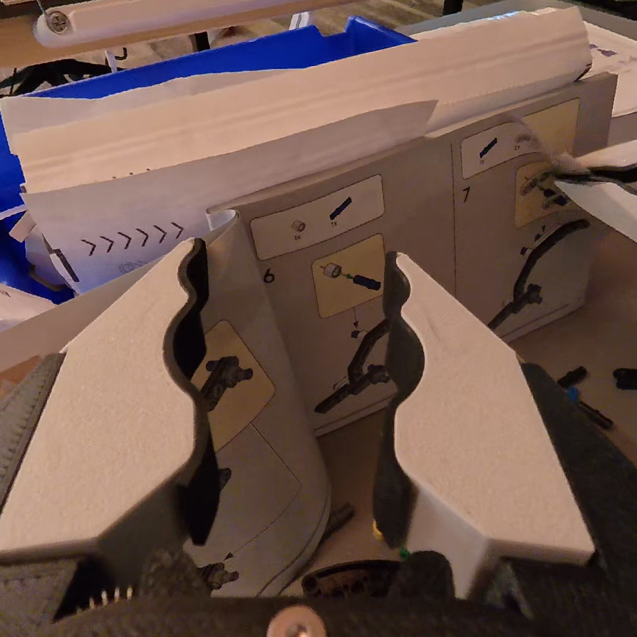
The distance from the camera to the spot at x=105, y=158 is 16 centimetres.
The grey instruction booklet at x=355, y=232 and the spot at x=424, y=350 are 10 centimetres apart.
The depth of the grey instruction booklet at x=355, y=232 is 19 centimetres.
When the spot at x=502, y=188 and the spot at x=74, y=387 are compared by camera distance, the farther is the spot at x=502, y=188.
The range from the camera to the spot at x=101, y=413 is 8 centimetres.
